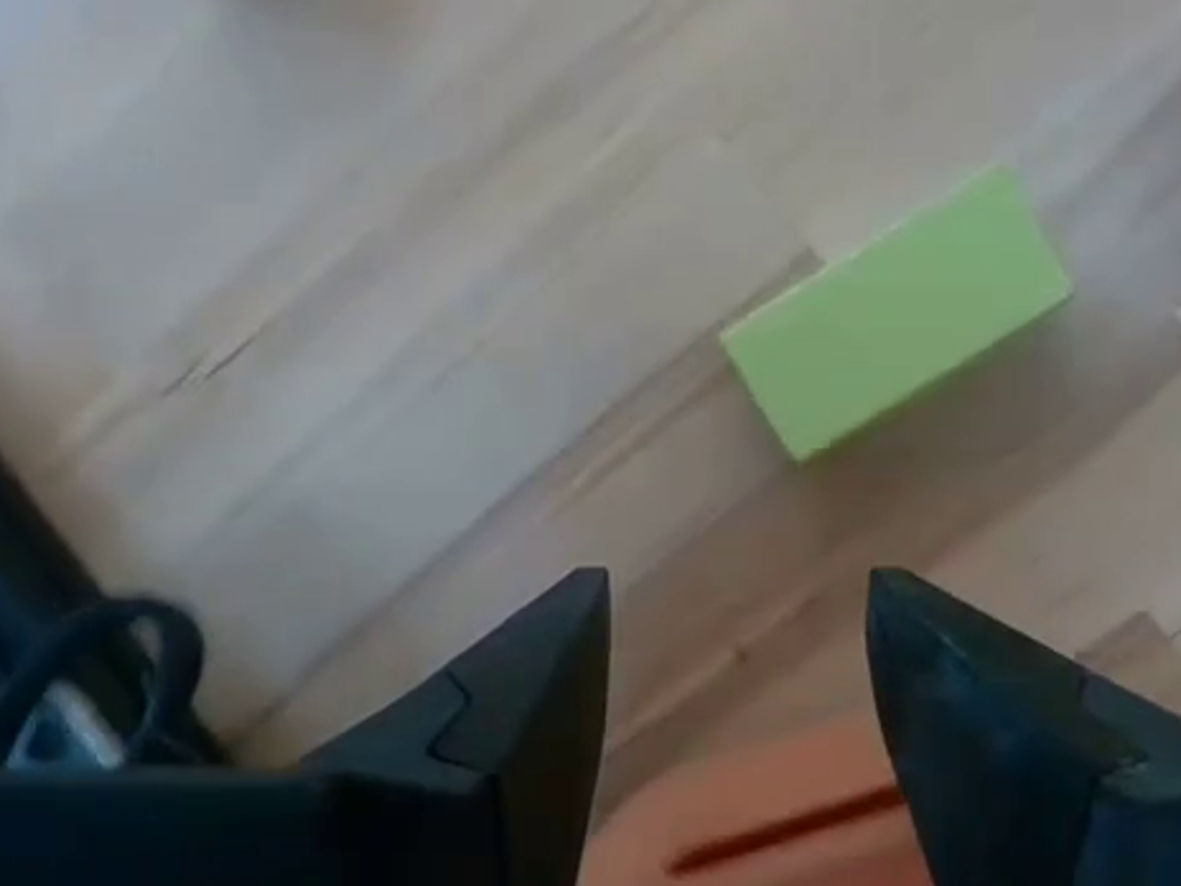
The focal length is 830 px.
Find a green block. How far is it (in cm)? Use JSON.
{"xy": [897, 311], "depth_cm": 15.3}
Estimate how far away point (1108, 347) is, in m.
0.16
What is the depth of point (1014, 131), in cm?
16.3
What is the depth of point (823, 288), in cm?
15.4
